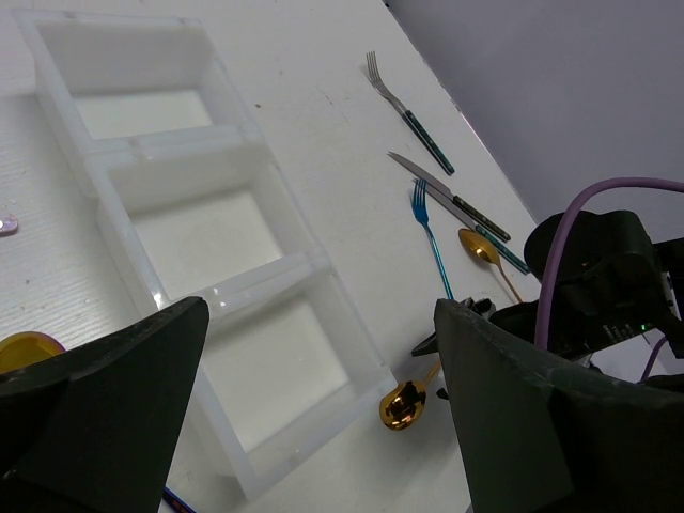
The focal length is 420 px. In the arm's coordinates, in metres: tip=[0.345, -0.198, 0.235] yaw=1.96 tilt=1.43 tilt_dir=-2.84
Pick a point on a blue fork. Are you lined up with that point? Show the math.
Blue fork: pixel (419, 207)
Going straight down, the gripper lands at: (203, 386)
Offset right in the image ≈ 0.262 m
Offset up in the image ≈ 0.277 m
Image right, in the arm's axes = (cos(yaw), sin(yaw)) = (cos(1.96), sin(1.96)) = (-0.379, 0.925)
Image up, in the arm's axes = (-sin(yaw), cos(yaw)) = (-0.925, -0.379)
Move = offset right × image right + offset up × image up = 0.262 × (-0.379, 0.925) + 0.277 × (-0.925, -0.379) = (-0.356, 0.137) m
Goal = tip + move = (0.345, -0.198) + (-0.356, 0.137) = (-0.011, -0.061) m
Length of the move = √((-0.356)² + 0.137²) = 0.381 m
Lined up (within 0.02 m)? 0.381 ≥ 0.02, so no
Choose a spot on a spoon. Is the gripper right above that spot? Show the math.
Spoon: pixel (402, 405)
Going straight down, the gripper lands at: (203, 386)
Offset right in the image ≈ 0.218 m
Offset up in the image ≈ 0.022 m, after correcting for the viewing angle (in raw pixels, the point is below the landing spot)
Image right, in the arm's axes = (cos(yaw), sin(yaw)) = (cos(1.96), sin(1.96)) = (-0.379, 0.925)
Image up, in the arm's axes = (-sin(yaw), cos(yaw)) = (-0.925, -0.379)
Move = offset right × image right + offset up × image up = 0.218 × (-0.379, 0.925) + 0.022 × (-0.925, -0.379) = (-0.103, 0.193) m
Goal = tip + move = (0.345, -0.198) + (-0.103, 0.193) = (0.242, -0.005) m
Length of the move = √((-0.103)² + 0.193²) = 0.219 m
Lined up (within 0.02 m)? 0.219 ≥ 0.02, so no
